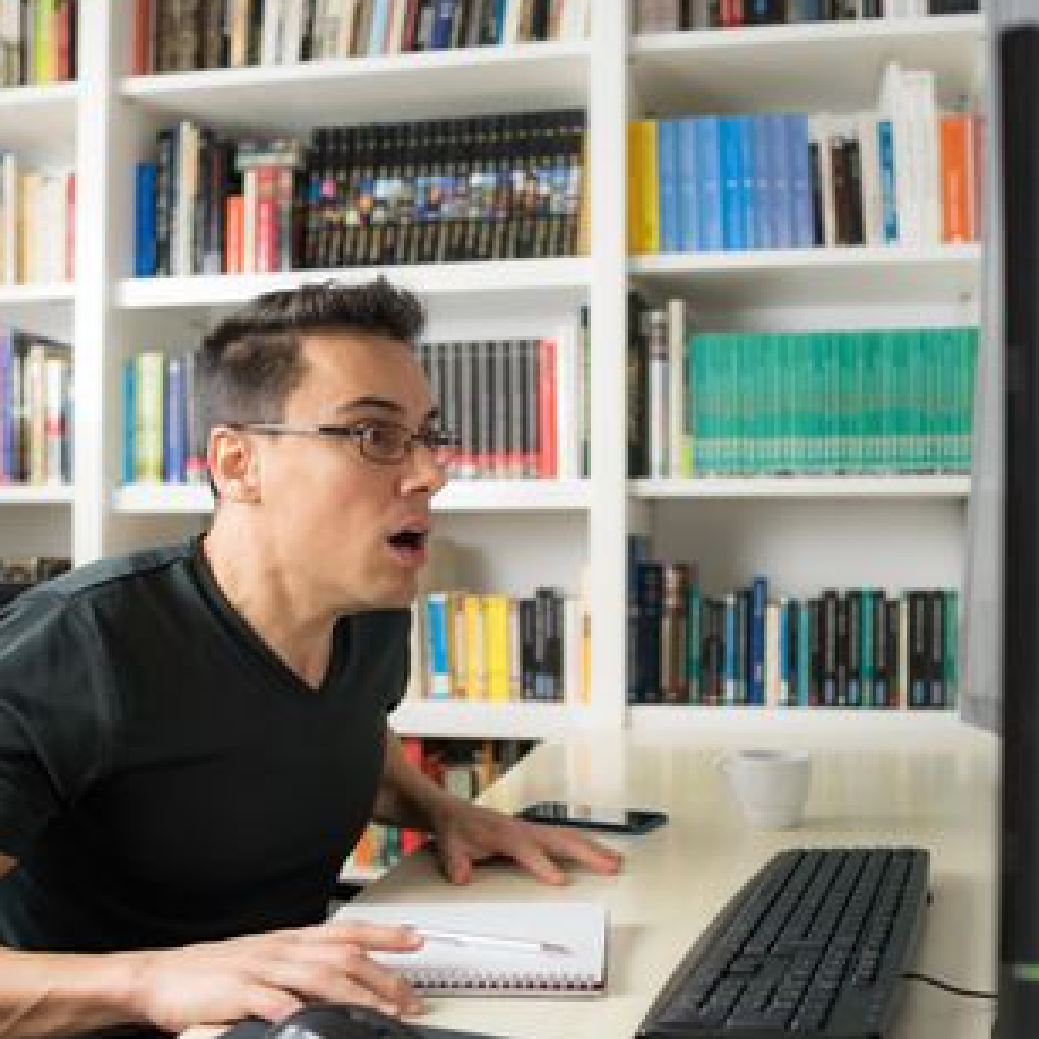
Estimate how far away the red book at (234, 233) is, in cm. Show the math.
Edges: (233, 193), (235, 273)
True span ≈ 14.8 cm
Apparent span = √((235 - 233)² + (273 - 193)²) = 80 px
Focal length ≈ 1350 px
Depth = focal length · true span / apparent span = 1350 · 14.8 / 80 = 249.8 cm
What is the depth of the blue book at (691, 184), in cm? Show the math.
Edges: (688, 118), (691, 251)
True span ≈ 22.7 cm
Apparent span = √((691 - 688)² + (251 - 118)²) = 133 px
Depth = focal length · true span / apparent span = 1350 · 22.7 / 133 = 230.4 cm
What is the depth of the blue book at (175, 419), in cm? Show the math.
Edges: (177, 357), (176, 482)
True span ≈ 23.3 cm
Apparent span = √((177 - 176)² + (482 - 357)²) = 125 px
Depth = focal length · true span / apparent span = 1350 · 23.3 / 125 = 251.6 cm
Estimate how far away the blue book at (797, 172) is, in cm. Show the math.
Edges: (795, 114), (804, 248)
True span ≈ 22.7 cm
Apparent span = √((804 - 795)² + (248 - 114)²) = 134 px
Depth = focal length · true span / apparent span = 1350 · 22.7 / 134 = 228.7 cm
